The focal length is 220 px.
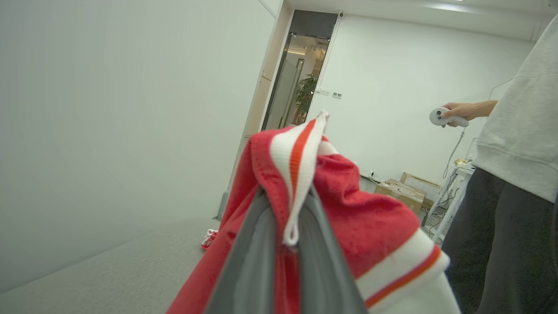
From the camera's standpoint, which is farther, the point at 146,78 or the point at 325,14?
the point at 325,14

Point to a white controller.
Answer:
(443,117)

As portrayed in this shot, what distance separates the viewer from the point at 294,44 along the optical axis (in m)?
3.648

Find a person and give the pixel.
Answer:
(521, 131)

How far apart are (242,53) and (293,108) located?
278.1cm

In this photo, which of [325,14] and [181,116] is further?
[325,14]

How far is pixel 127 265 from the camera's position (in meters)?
0.458

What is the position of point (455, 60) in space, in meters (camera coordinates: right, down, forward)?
(2.240, -1.223, 2.658)

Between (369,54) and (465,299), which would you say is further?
(369,54)

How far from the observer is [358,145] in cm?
317.7

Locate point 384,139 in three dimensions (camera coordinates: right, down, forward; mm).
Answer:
(1479, -245, 3043)

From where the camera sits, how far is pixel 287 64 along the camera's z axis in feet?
12.307

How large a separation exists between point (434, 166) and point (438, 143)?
303 millimetres

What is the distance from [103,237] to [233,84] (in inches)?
30.90

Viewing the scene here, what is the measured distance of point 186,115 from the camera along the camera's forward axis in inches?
33.50

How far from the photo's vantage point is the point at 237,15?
0.882 meters

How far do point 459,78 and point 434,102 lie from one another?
0.407 metres

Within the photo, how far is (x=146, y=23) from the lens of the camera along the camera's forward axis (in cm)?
59.9

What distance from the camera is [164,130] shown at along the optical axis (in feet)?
2.608
